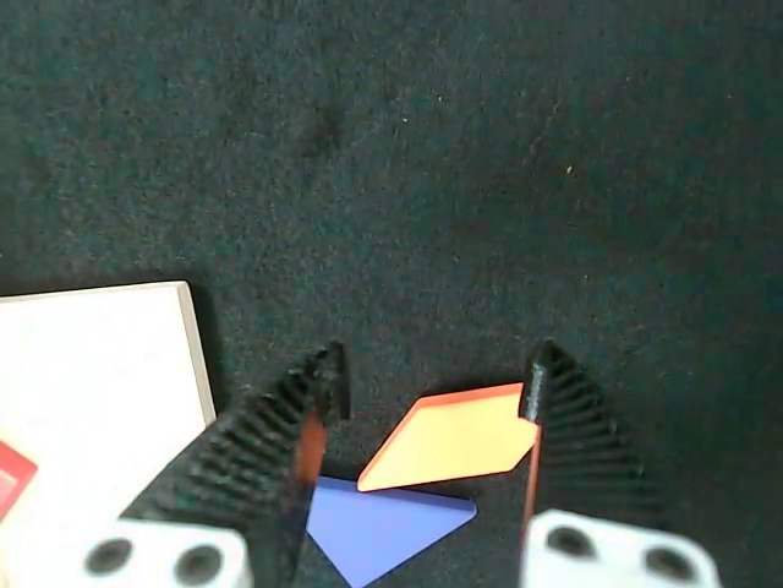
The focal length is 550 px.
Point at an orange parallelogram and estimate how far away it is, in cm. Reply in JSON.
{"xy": [469, 434], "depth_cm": 16.5}
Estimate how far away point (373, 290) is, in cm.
16.4
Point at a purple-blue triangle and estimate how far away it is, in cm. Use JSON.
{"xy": [368, 532], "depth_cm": 17.5}
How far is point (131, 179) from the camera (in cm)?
16.0
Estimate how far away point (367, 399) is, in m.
0.172
